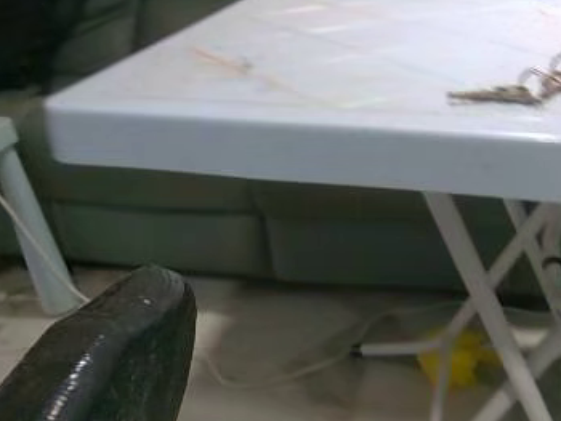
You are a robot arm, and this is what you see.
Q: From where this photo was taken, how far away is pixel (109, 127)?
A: 0.448 meters
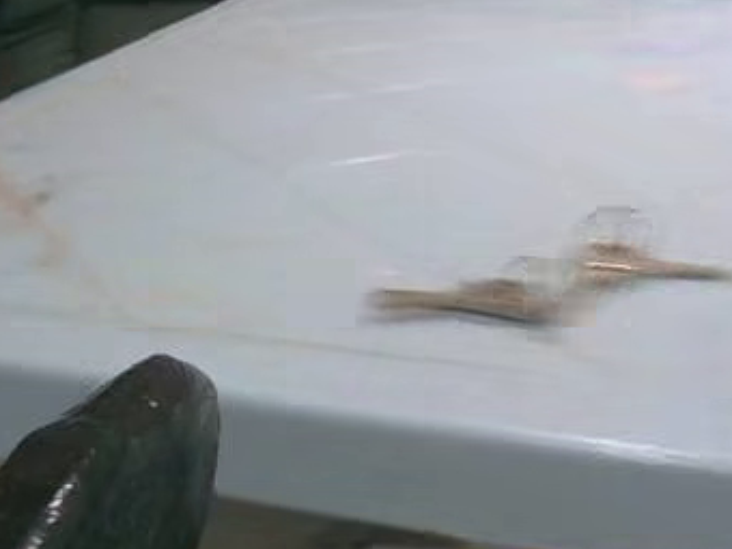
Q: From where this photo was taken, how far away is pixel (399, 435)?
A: 0.235 meters
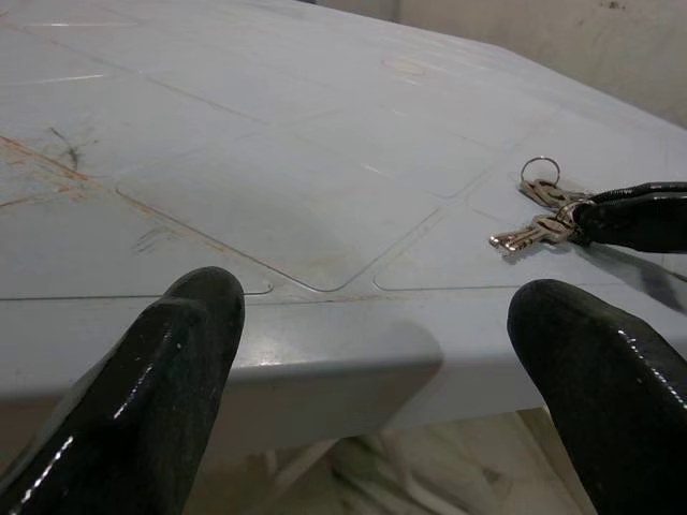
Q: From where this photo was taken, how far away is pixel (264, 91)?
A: 0.300 meters
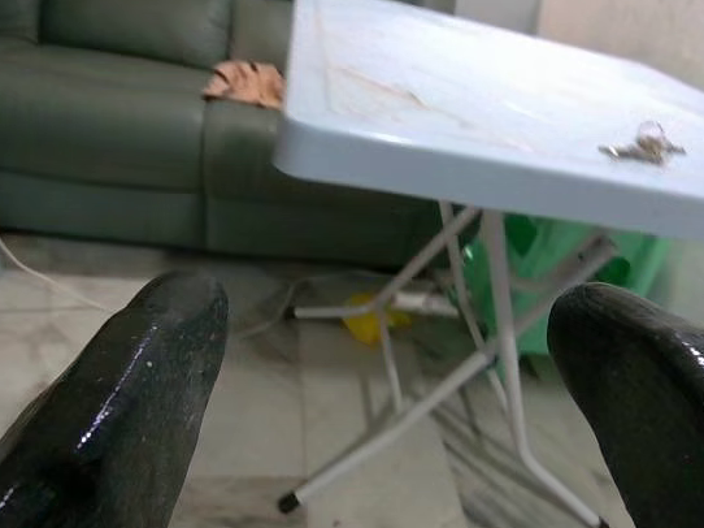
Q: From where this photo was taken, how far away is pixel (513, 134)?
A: 0.472 meters
